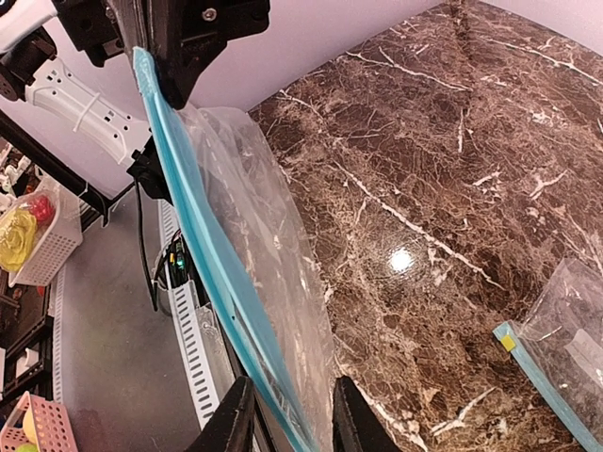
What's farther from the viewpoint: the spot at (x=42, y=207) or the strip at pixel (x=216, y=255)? The spot at (x=42, y=207) lies farther out.
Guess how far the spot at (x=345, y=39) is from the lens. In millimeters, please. Roughly 605 mm.
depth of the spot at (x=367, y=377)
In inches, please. Depth: 11.3 in.
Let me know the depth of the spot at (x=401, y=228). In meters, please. 0.354 m from the camera.
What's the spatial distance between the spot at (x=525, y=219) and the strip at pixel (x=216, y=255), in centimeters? Close to 34.4 cm.
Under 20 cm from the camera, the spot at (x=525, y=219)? nope
